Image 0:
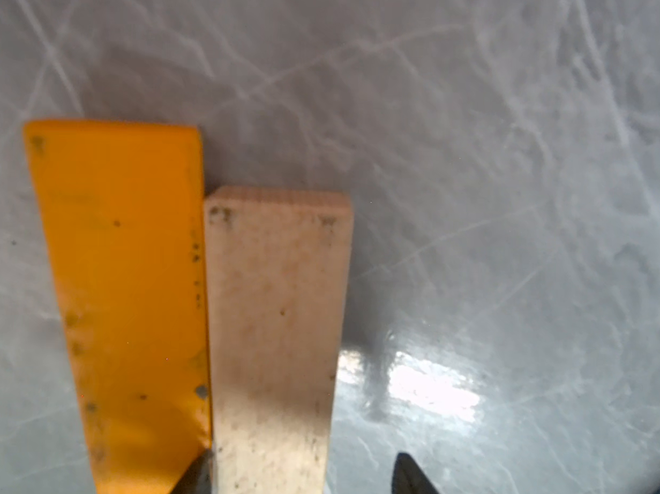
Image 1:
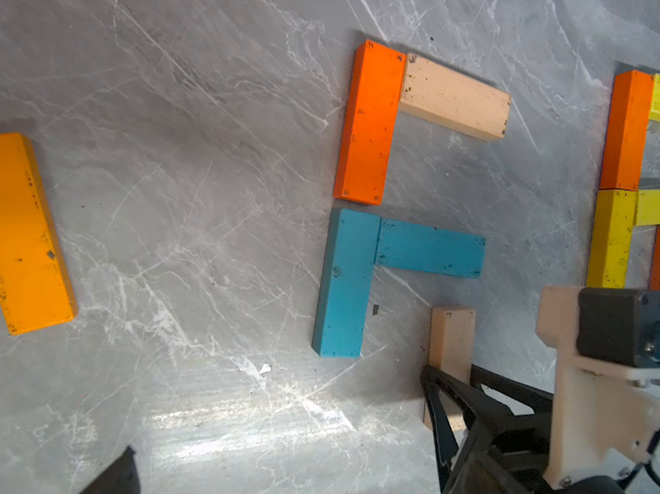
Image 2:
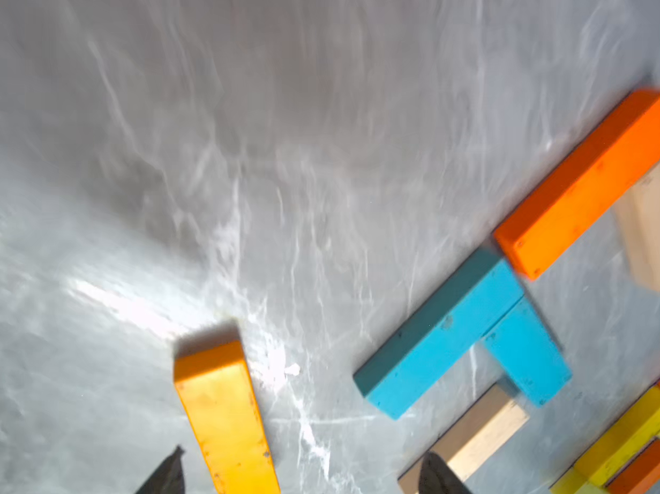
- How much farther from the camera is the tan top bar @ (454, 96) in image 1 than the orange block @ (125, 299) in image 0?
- 0.181 m
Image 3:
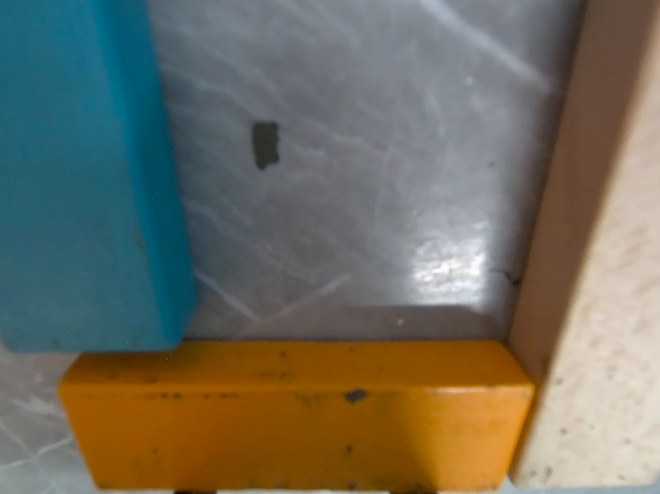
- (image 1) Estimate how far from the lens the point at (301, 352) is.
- Approx. 0.237 m
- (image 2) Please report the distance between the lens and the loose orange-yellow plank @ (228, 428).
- Approx. 0.149 m
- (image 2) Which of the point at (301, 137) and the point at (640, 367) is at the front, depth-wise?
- The point at (301, 137)
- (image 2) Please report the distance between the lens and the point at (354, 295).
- Approx. 0.166 m
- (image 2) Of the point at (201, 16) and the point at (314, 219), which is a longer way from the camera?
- The point at (314, 219)
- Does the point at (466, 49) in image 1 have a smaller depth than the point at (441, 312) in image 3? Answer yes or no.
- No
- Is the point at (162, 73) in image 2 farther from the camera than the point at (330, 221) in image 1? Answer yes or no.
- No
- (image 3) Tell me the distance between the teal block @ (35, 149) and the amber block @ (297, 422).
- Approx. 0.057 m
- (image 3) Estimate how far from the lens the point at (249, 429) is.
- Approx. 0.066 m
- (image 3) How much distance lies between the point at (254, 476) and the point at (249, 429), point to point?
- Approx. 0.013 m
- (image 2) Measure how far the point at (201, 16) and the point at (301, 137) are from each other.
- Approx. 0.045 m
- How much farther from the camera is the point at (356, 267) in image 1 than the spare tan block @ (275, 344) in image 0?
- 0.155 m
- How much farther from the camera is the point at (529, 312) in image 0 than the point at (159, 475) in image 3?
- 0.024 m
